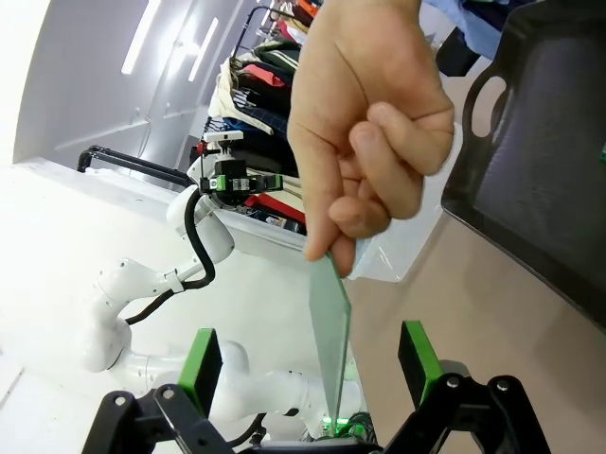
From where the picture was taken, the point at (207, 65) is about 520cm away.
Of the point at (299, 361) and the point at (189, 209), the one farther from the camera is the point at (299, 361).
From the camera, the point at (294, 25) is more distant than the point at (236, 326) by 149cm.
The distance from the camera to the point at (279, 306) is 191cm.
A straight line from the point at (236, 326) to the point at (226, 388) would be 126cm long.
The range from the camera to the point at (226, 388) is 71cm.
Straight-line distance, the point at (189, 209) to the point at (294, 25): 368cm.
